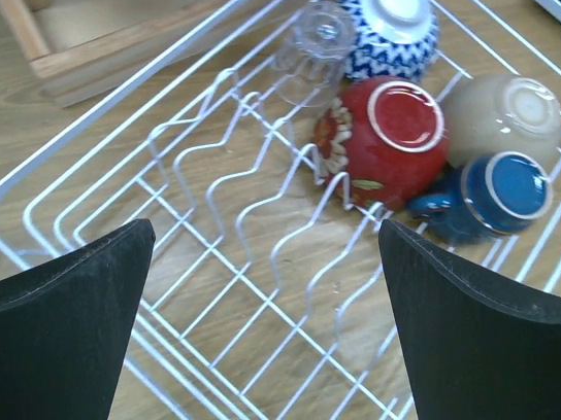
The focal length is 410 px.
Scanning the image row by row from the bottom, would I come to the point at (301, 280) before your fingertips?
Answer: Yes.
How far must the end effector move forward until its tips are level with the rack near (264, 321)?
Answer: The rack near (264, 321): 3.7 centimeters.
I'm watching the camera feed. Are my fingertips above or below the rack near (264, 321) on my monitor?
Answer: The fingertips appear above the rack near (264, 321) in the photo.
